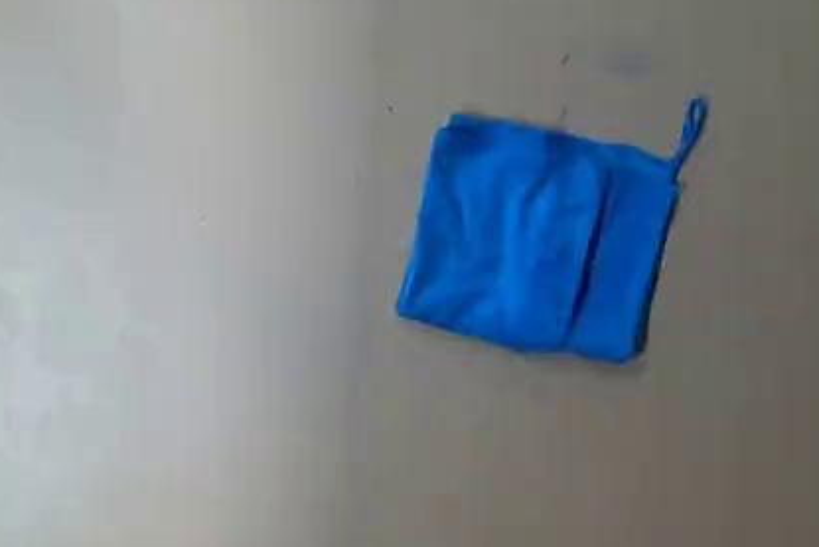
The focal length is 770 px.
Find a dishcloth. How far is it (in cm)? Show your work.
Position in the image: (539, 235)
Opposite edges: (424, 183), (667, 236)
Size in the image = sqrt((667 - 424)^2 + (236 - 183)^2) = 249 px
True size: about 17.2 cm
Depth = focal length * true size / size in the image = 770 * 17.2 / 249 = 53.2 cm
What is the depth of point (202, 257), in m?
0.556
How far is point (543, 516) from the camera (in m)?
0.578
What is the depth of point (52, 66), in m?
0.536
